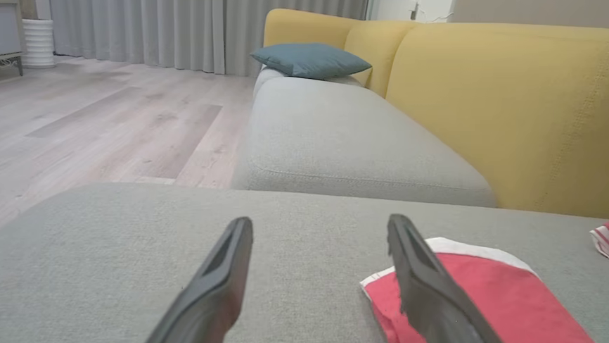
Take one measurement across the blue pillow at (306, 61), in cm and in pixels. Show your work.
Real size ~ 58.0 cm
Edges: (256, 61), (365, 61)
Apparent size = 365 - 256 = 109 px
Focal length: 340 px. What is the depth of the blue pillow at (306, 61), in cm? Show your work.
Depth = focal length * real size / apparent size = 340 * 58.0 / 109 = 180.9 cm
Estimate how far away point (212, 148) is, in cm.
161.1
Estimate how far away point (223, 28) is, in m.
3.396
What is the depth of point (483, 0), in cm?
147.6
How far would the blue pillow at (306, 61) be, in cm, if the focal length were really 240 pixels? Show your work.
Depth = focal length * real size / apparent size = 240 * 58.0 / 109 = 127.7 cm
